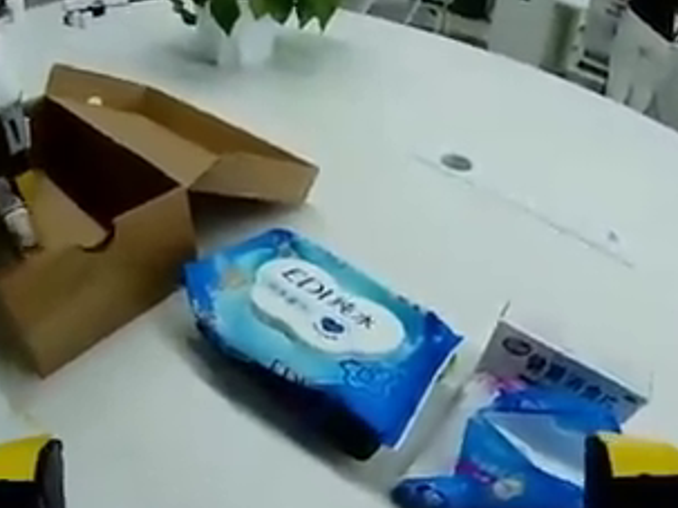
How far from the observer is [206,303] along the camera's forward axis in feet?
0.990

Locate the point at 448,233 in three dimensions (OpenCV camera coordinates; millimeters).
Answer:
(108, -20, 456)

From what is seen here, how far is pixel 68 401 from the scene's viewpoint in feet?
0.905

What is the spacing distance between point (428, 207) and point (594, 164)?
12.53 inches

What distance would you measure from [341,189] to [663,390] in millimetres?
377

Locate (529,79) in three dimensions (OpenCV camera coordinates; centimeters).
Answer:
(39.9, -35.9, 87.8)

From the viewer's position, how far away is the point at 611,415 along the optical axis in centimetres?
23.7

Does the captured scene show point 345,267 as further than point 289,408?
Yes

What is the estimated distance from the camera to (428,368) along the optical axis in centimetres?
27.9

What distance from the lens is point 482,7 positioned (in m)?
4.472

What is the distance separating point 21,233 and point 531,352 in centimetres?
43.2

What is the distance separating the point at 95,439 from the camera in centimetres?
25.9

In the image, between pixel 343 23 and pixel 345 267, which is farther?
pixel 343 23

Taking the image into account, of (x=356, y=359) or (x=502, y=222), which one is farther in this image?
(x=502, y=222)

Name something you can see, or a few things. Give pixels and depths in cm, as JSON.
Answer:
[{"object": "blue wipes pack", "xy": [316, 339], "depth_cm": 27.7}, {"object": "cardboard shoe box", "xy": [86, 233], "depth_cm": 40.3}, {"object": "smaller blue packet", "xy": [520, 482], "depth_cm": 21.0}]

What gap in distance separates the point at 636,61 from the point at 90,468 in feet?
9.542

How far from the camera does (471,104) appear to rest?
726 millimetres

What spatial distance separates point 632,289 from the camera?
0.415m
